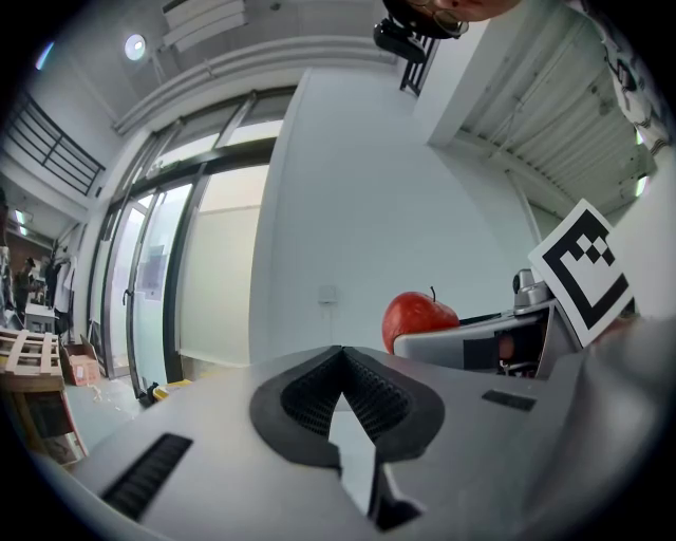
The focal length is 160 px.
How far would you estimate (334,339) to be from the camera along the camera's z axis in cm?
67.2

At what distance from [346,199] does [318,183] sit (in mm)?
198

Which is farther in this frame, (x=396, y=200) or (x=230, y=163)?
(x=230, y=163)

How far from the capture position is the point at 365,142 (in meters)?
0.954

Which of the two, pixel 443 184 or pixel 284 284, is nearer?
pixel 284 284

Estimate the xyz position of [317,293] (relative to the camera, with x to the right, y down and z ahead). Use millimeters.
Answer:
(-102, 113, 717)

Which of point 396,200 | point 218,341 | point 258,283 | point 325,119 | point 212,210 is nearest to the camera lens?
point 258,283

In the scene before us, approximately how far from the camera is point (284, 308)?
694 millimetres

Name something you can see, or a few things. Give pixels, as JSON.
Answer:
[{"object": "apple", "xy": [417, 316]}]

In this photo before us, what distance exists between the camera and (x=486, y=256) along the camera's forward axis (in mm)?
797

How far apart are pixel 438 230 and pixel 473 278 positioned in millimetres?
345

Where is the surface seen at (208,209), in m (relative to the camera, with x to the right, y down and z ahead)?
(-1.198, -0.538, 1.171)

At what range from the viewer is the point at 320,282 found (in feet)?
2.392

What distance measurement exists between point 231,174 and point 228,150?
262mm

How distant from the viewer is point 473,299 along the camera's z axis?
73.1 cm

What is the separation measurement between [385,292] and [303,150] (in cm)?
103.1

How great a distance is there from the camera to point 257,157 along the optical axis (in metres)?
1.234

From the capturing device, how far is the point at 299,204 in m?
0.817
